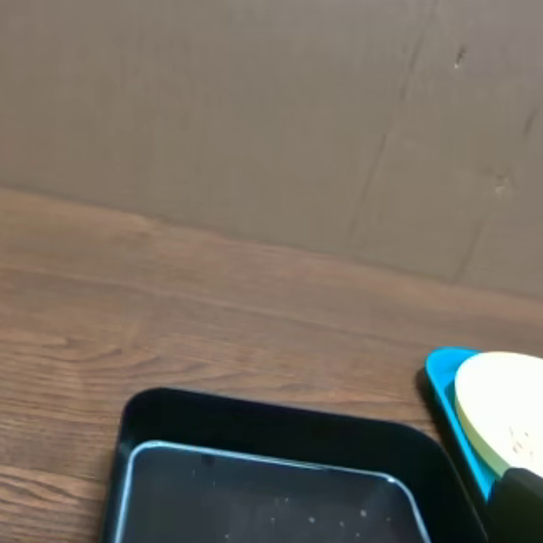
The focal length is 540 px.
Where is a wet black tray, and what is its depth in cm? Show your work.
Pixel: (278, 502)
Endpoints: (109, 494), (465, 494)
Apparent size = 465 − 109 = 356 px
Physical size ≈ 19.1 cm
Distance from the camera = focal length × physical size ÷ apparent size = 540 × 19.1 ÷ 356 = 29.0 cm
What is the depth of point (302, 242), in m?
0.625
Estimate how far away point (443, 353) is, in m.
0.465
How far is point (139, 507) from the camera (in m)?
0.279
